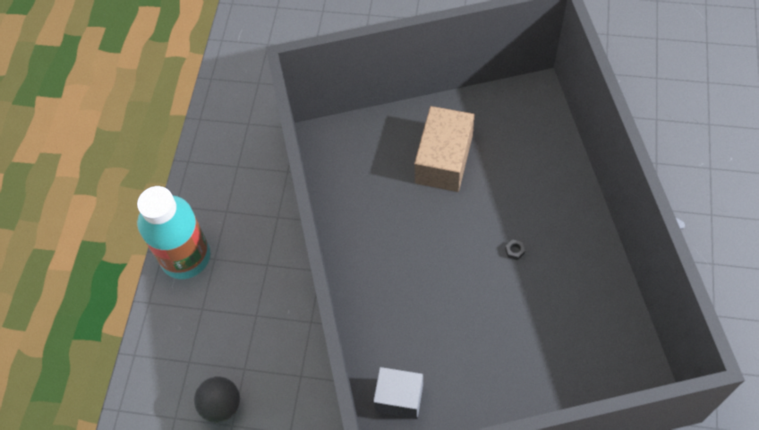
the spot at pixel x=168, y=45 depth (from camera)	206 cm.
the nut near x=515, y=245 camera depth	86 cm.
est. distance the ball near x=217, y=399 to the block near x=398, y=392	16 cm.
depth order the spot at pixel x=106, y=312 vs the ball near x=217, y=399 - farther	The spot at pixel x=106, y=312.
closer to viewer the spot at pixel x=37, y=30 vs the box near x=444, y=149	The box near x=444, y=149.
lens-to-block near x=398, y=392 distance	77 cm.
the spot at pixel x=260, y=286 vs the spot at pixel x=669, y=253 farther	The spot at pixel x=260, y=286.
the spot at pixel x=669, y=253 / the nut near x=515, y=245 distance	16 cm.
